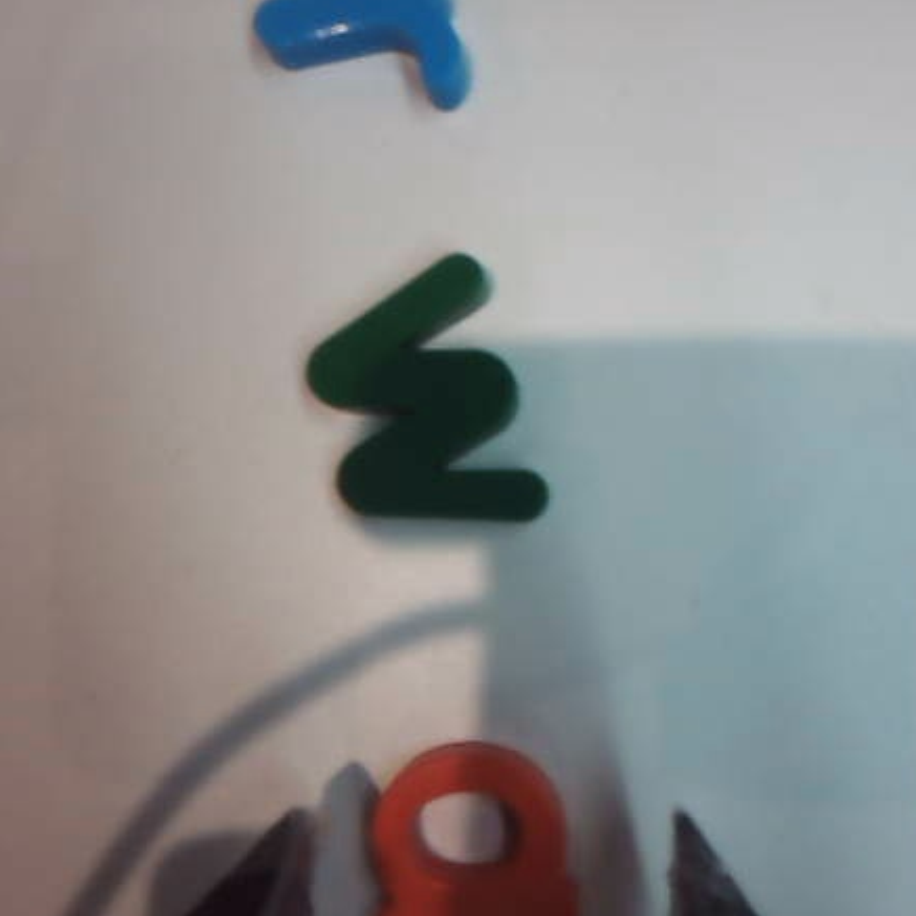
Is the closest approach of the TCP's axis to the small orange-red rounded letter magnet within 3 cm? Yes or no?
Yes
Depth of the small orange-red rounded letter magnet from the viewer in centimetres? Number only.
10.9
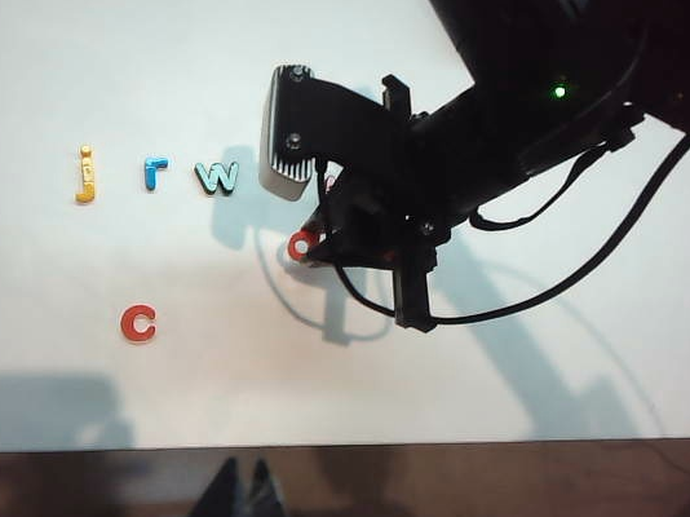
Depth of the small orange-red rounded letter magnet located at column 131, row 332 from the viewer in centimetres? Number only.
39.5
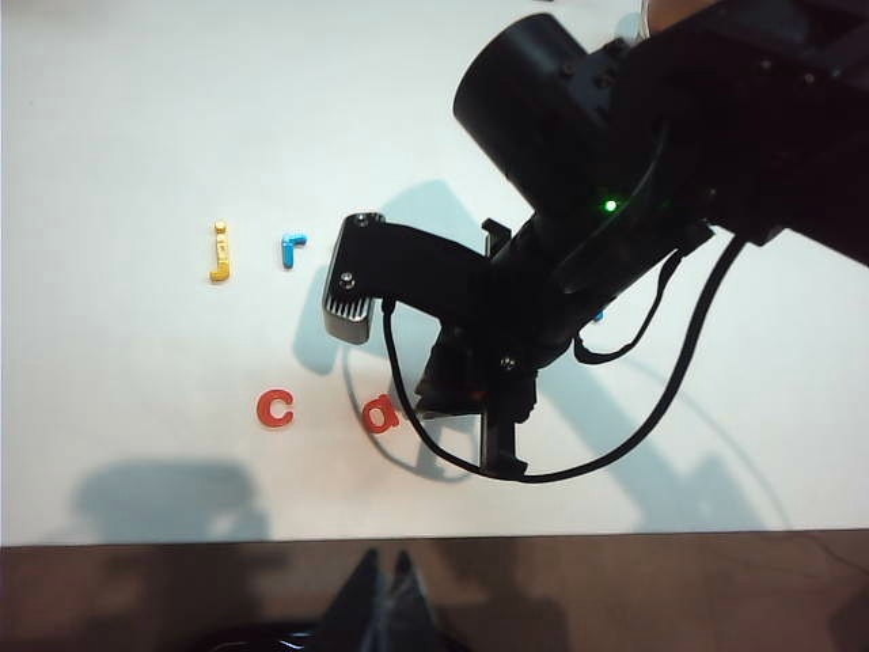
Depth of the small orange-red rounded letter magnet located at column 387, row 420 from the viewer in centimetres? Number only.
41.3
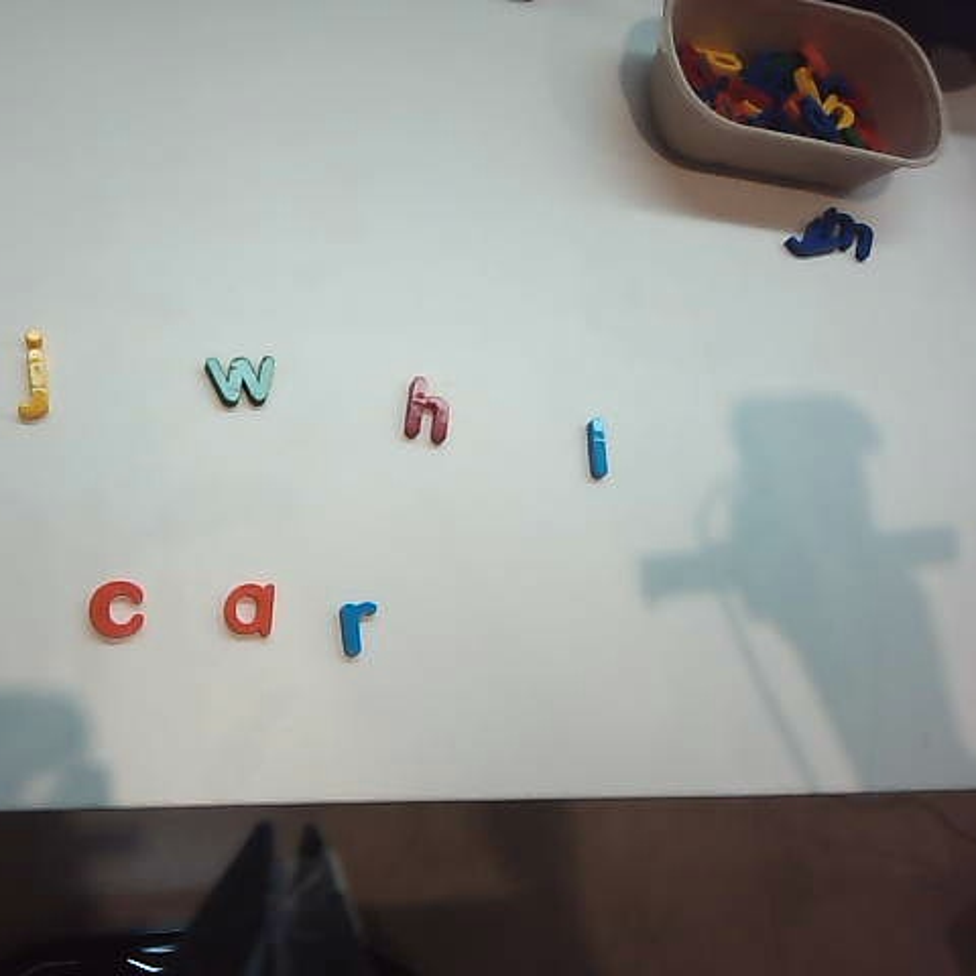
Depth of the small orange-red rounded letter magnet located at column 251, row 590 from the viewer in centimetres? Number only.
41.5
